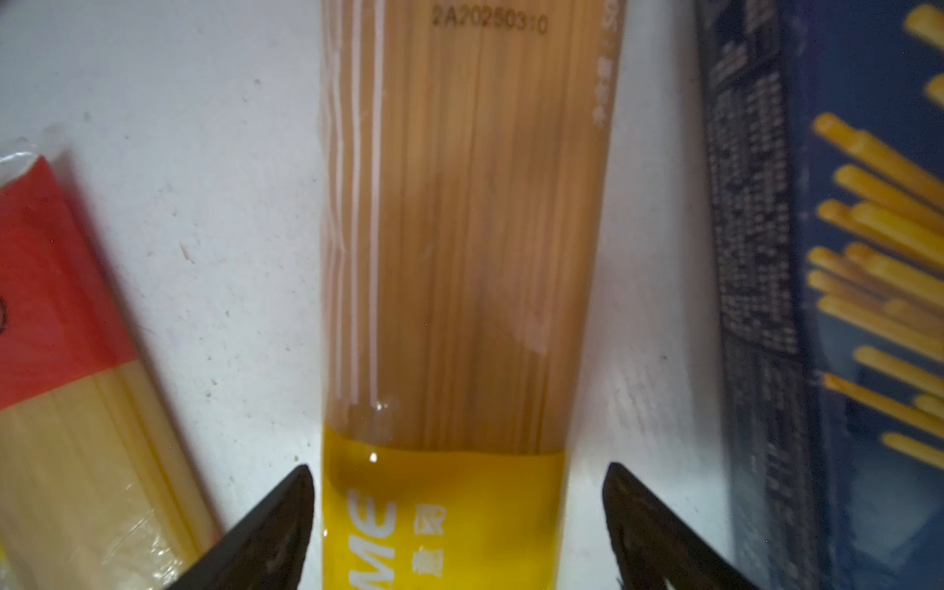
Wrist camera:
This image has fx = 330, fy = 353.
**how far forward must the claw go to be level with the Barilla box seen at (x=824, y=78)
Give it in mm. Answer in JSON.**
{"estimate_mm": 11}

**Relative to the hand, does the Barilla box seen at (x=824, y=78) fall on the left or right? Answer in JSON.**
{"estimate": "right"}

